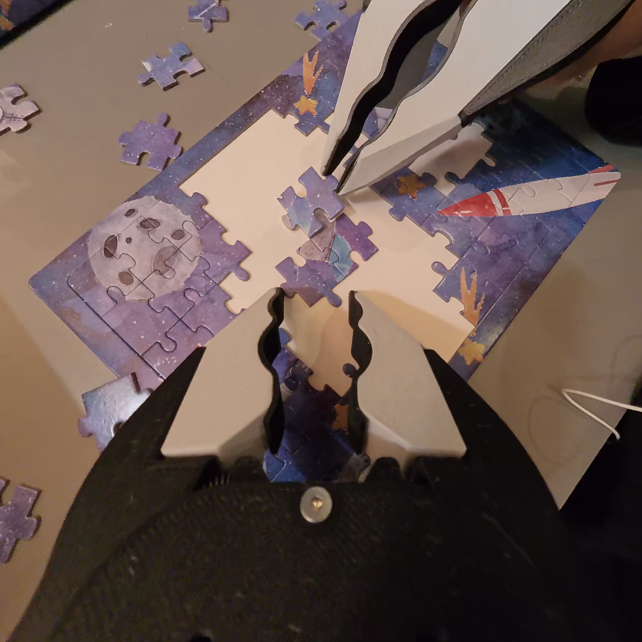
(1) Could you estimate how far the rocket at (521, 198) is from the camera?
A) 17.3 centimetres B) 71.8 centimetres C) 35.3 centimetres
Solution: A
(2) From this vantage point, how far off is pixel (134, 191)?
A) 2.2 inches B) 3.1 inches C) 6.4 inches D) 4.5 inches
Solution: C
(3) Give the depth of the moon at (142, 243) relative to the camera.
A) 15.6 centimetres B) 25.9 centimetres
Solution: A
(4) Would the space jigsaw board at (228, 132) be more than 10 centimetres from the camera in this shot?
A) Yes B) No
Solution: A
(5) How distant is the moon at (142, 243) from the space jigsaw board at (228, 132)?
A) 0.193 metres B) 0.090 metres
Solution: B
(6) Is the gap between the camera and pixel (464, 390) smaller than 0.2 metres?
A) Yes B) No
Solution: A
